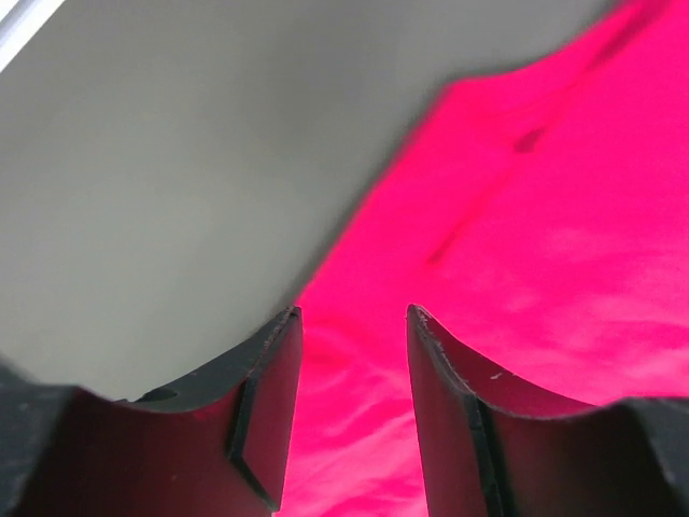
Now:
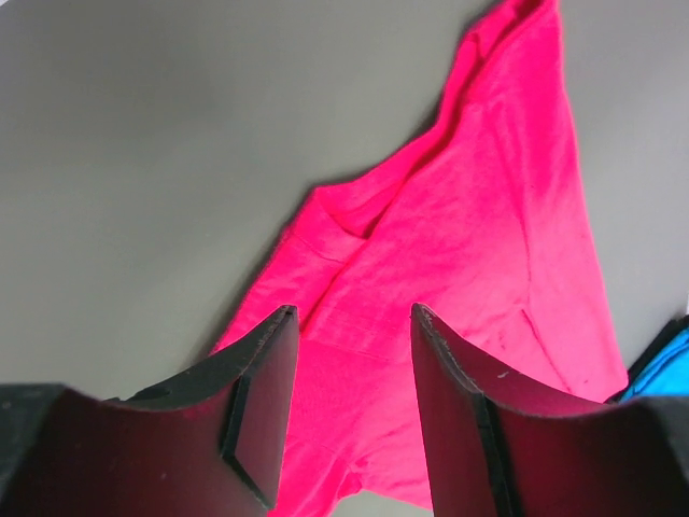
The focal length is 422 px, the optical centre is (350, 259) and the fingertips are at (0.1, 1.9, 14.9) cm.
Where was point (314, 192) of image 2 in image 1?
[459, 84]
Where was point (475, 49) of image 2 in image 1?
out of view
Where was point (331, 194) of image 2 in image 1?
[478, 87]
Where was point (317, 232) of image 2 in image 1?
[458, 135]
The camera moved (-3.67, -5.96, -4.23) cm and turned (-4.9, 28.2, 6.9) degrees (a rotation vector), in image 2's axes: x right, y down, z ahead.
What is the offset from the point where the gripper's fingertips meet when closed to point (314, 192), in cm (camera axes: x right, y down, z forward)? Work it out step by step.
Match in image 1: (459, 84)
Lens distortion: small
Corrected for the turn = (459, 84) rotated by (4.9, -28.2, -6.9) degrees = (222, 38)
Shift in y = 38 - 192 = -154 px
Pixels from centre = 38 - 259 = -221 px
Depth = (focal length * move down - pixels from centre * move ahead) / shift = (422 * (-5.96) - (-221) * (-4.23)) / (-154) = (-2515.12 - 934.83) / (-154) = -3449.95 / (-154) = 22.4 cm
Right of the camera = (x - centre x) * depth / focal length = (314 - 350) * 22.4 / 422 = -1.9 cm
Down from the camera = (y - centre y) * depth / focal length = (192 - 259) * 22.4 / 422 = -3.6 cm
From the fingertips = (right, down, depth) - fingertips = (-1.9, -3.6, 22.4) - (0.1, 1.9, 14.9) = (-2.0, -5.5, 7.5) cm
Between the fingers? no
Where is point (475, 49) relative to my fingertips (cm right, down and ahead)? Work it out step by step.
Match in image 1: out of view, so can't triangulate
Depth: about 24.1 cm
Right of the camera = (x - centre x) * depth / focal length = (475 - 350) * 24.1 / 422 = 7.1 cm
Down from the camera = (y - centre y) * depth / focal length = (49 - 259) * 24.1 / 422 = -12.0 cm
From the fingertips = (right, down, depth) - fingertips = (7.1, -12.0, 24.1) - (0.1, 1.9, 14.9) = (7.0, -13.9, 9.2) cm
Between the fingers? no
